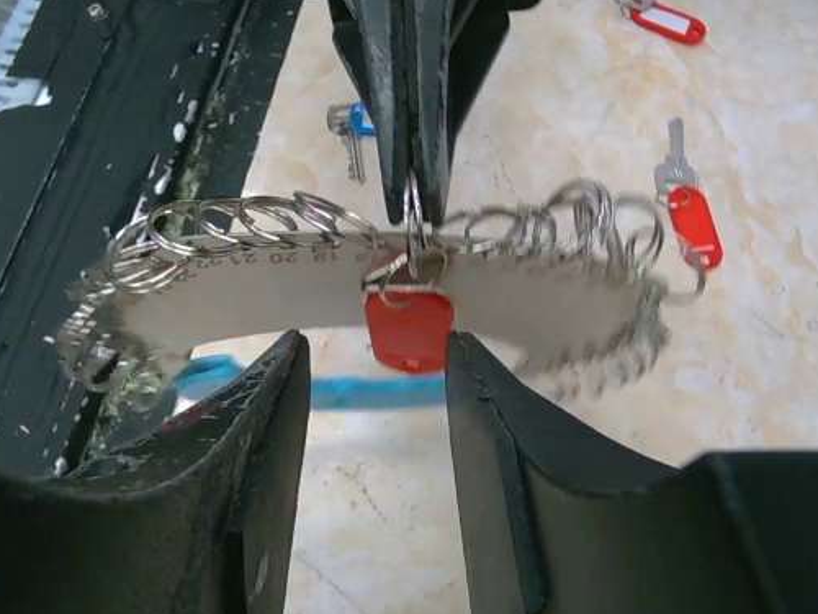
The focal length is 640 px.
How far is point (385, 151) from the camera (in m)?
0.13
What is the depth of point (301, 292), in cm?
15.6
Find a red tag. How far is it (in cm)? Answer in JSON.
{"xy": [409, 328], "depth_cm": 15.5}
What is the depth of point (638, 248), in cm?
34.1
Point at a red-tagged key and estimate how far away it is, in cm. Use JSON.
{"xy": [686, 205], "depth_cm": 34.9}
